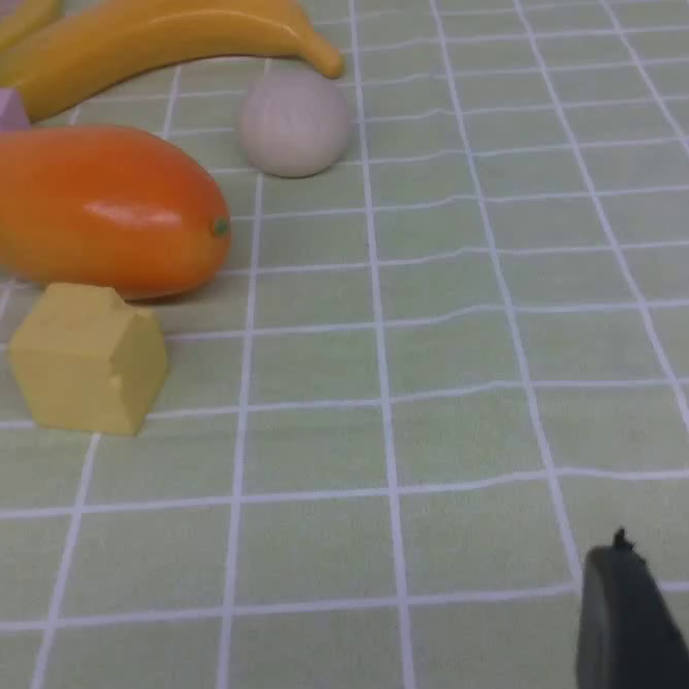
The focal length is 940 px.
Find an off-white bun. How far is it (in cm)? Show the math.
Position in the image: (295, 116)
Endpoints: (237, 123), (352, 123)
Size in the image = 352 - 237 = 115 px
Real size ≈ 5.1 cm
Depth = focal length * real size / size in the image = 940 * 5.1 / 115 = 41.7 cm
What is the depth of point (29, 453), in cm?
30.9
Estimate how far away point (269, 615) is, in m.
0.26
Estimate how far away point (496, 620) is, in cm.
25.2
